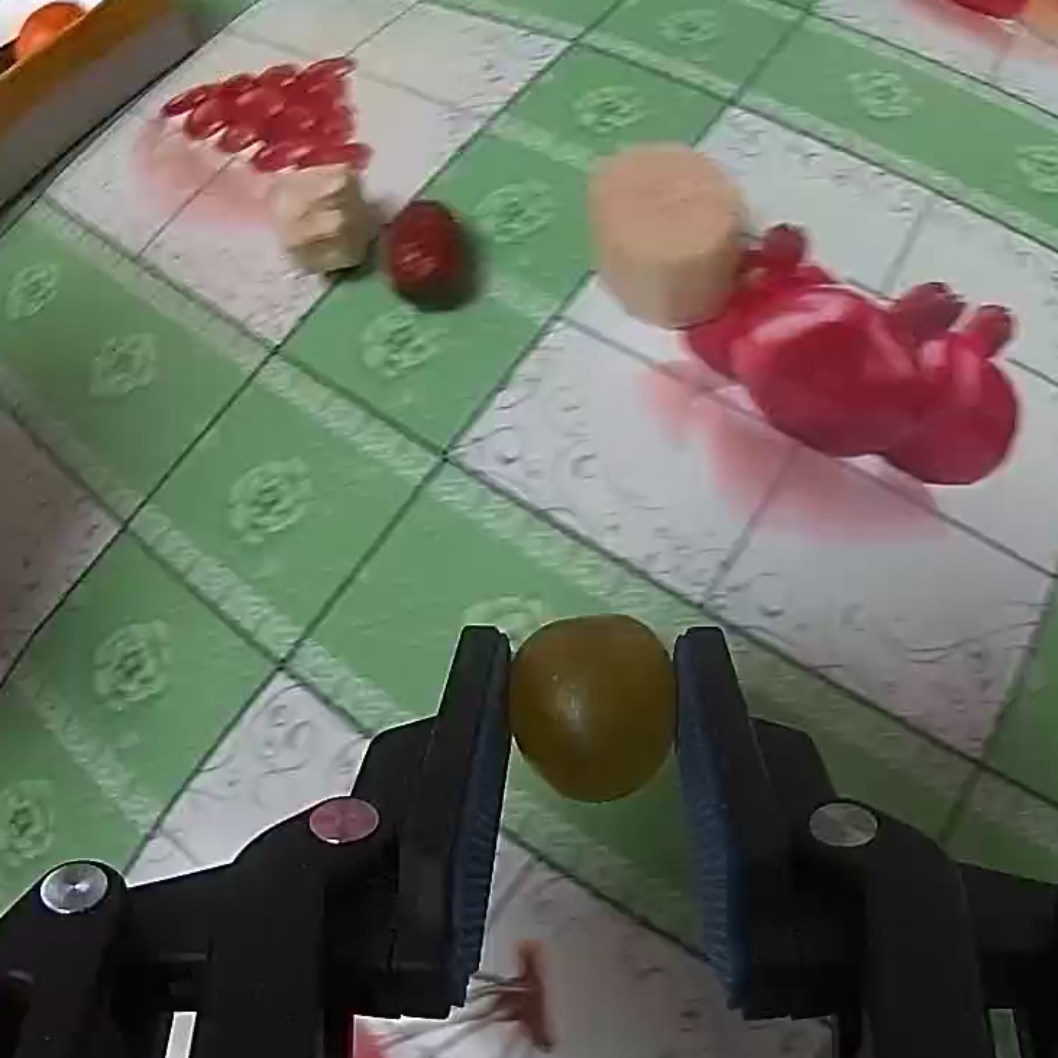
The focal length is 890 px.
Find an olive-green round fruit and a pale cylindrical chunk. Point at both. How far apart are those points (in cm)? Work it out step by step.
Olive-green round fruit: at (591, 688), depth ≈ 10.8 cm
Pale cylindrical chunk: at (663, 212), depth ≈ 20.0 cm
Difference in the image plane ≈ 8.3 cm
Depth difference = 20.0 − 10.8 = 9.2 cm
Distance = √(difference in the image plane² + depth difference²) = √(8.3² + 9.2²) = 12.4 cm
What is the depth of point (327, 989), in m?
0.056
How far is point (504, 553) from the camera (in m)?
0.190
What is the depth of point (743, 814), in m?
0.076
